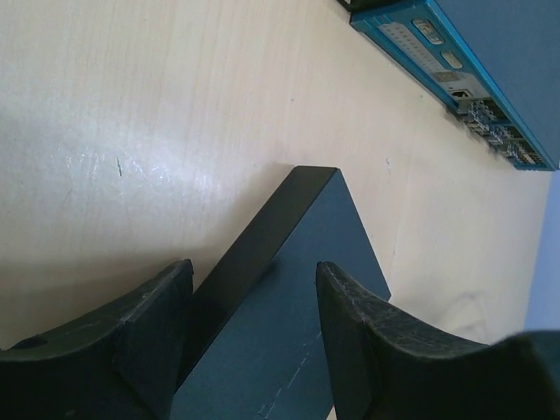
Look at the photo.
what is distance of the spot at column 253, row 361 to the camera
About 14.7 cm.
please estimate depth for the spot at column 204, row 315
About 14.1 cm.
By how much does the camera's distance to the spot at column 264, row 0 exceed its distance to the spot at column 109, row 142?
About 4.3 cm.
